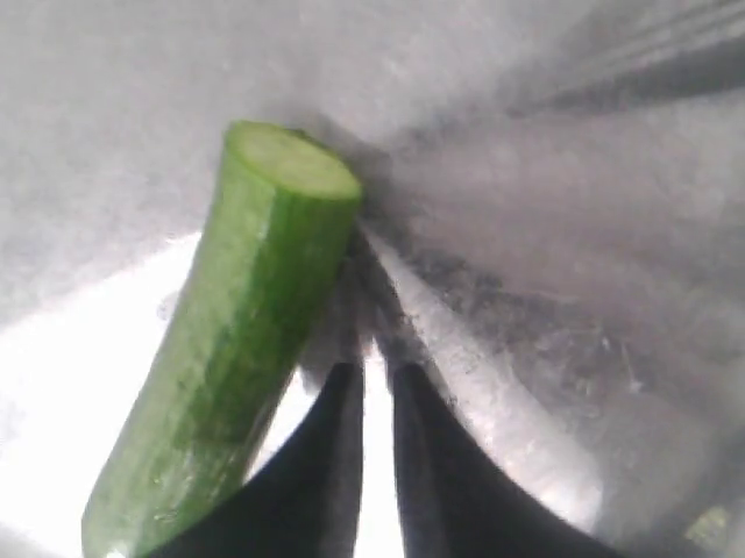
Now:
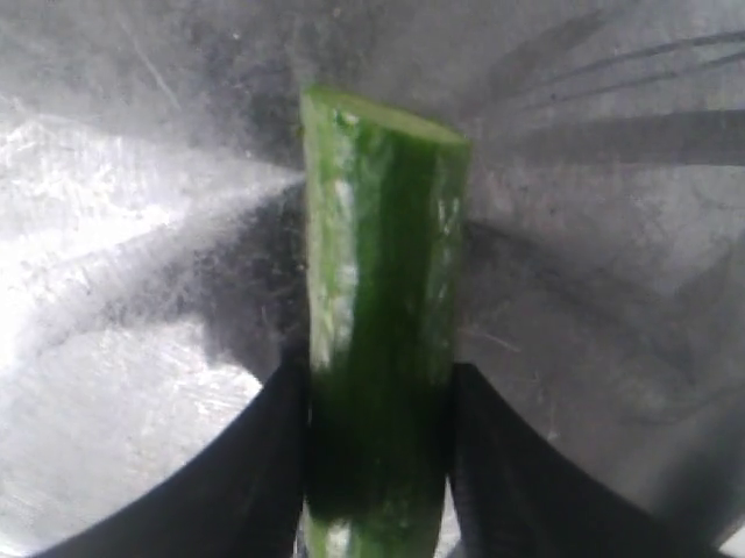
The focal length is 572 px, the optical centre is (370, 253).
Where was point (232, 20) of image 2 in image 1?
[223, 52]
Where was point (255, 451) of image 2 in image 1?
on the gripper
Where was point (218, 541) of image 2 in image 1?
on the gripper
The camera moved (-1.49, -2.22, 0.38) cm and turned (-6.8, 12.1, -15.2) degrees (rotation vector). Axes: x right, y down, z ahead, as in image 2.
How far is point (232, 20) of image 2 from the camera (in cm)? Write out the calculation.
In image 1: (223, 52)
Lens distortion: small
Without the rotation = (223, 52) rotated by (6.8, -12.1, 15.2) degrees = (151, -100)
Parallax in y = -100 − 20 = -120 px
Pixels from centre = -100 − 253 = -353 px
Depth = (focal length × move down − pixels from centre × move ahead) ÷ parallax = (572 × (-2.22) − (-353) × 0.38) ÷ (-120) = (-1269.84 − (-134.14)) ÷ (-120) = -1135.7 ÷ (-120) = 9.5 cm
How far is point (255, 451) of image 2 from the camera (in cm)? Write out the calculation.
In image 1: it moves with the camera, so can't triangulate
Depth by eye ≈ 8.8 cm
